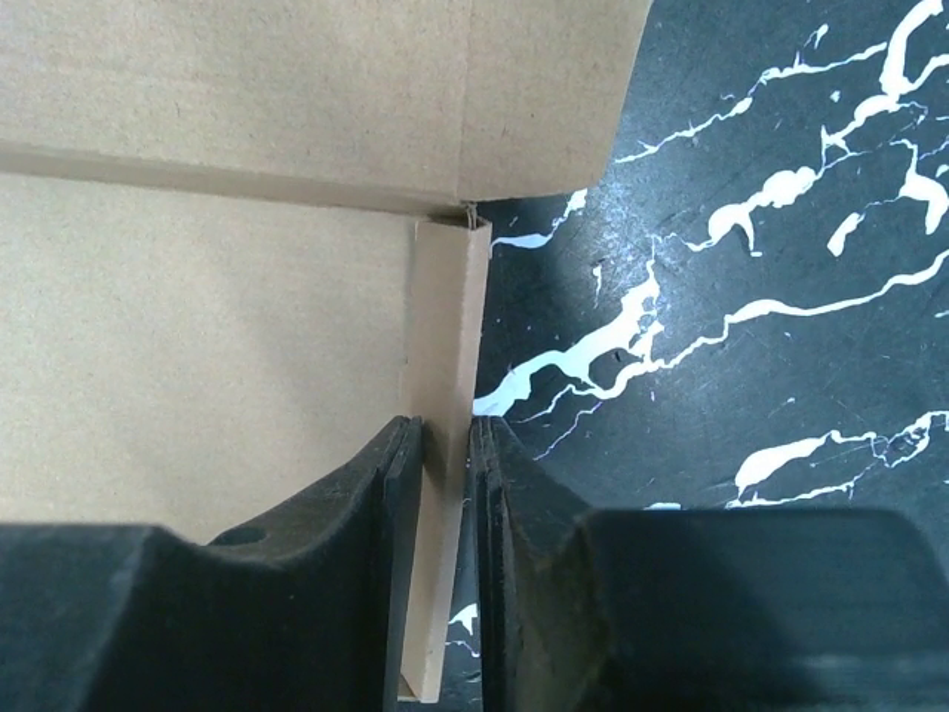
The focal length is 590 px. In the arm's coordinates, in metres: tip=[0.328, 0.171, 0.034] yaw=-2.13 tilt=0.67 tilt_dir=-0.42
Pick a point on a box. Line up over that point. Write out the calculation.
Box: pixel (245, 238)
Spot straight below the gripper: (445, 423)
Gap right in the picture ≈ -0.055 m
Gap up in the picture ≈ 0.047 m
Picture right, in the arm's axes = (cos(yaw), sin(yaw)) = (cos(-2.13), sin(-2.13)) = (-0.531, -0.848)
Picture up, in the arm's axes = (-sin(yaw), cos(yaw)) = (0.848, -0.531)
Move = gap right × picture right + gap up × picture up = -0.055 × (-0.531, -0.848) + 0.047 × (0.848, -0.531) = (0.069, 0.022) m
Goal = tip + move = (0.328, 0.171) + (0.069, 0.022) = (0.397, 0.193) m
Distance to move = √(0.069² + 0.022²) = 0.072 m
Lined up already (within 0.02 m)? 0.072 ≥ 0.02, so no
